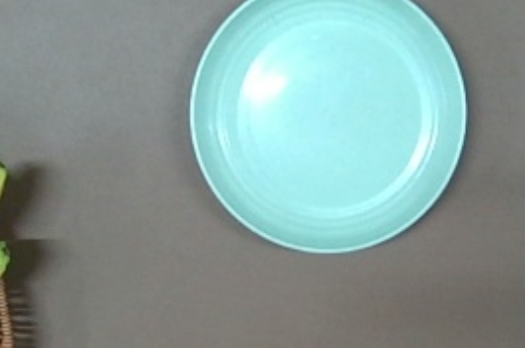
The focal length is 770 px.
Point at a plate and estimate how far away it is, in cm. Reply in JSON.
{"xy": [327, 111], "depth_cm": 56.8}
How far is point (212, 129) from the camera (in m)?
0.565
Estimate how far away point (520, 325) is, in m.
0.599
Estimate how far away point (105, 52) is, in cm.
57.2
